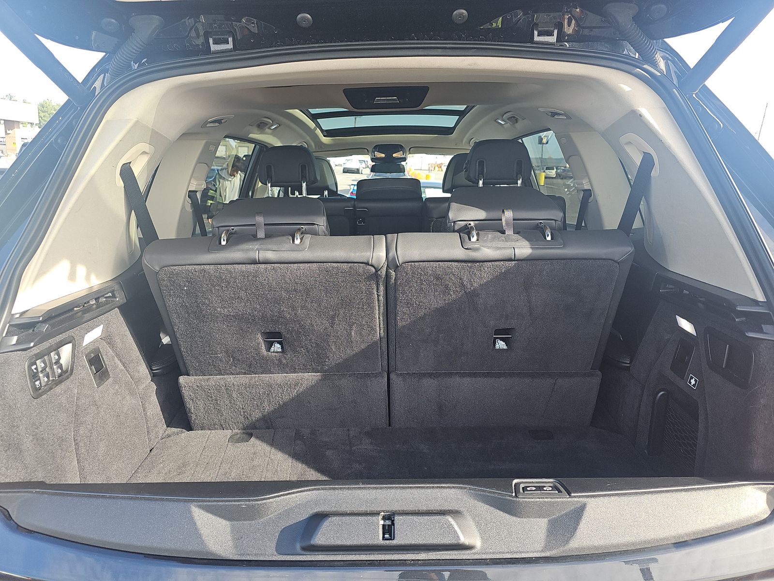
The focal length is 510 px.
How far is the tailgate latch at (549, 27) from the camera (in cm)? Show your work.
Opposite edges: (547, 13), (547, 44)
Real span ≈ 5.0 cm
Span in the image = 44 - 13 = 31 px
Depth = focal length × real span / span in the image = 510 × 5.0 / 31 = 82.3 cm
